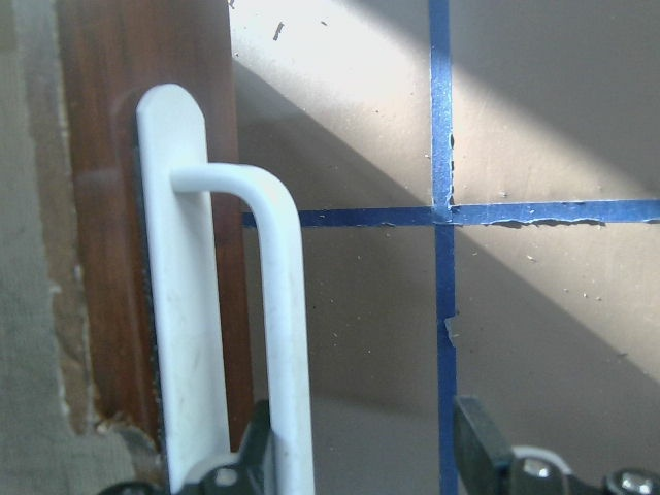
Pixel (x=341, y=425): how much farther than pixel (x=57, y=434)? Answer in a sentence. I'd say 15.7 centimetres.
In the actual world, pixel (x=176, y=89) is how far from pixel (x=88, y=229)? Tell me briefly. Just about 4.9 centimetres.
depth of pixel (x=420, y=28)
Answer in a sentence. Its depth is about 24.0 centimetres.
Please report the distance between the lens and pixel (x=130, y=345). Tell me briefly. Maybe 13.1 centimetres.
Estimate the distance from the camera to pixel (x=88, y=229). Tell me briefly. Roughly 11.9 centimetres from the viewpoint.
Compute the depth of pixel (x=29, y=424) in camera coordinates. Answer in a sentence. That's 13.4 centimetres.
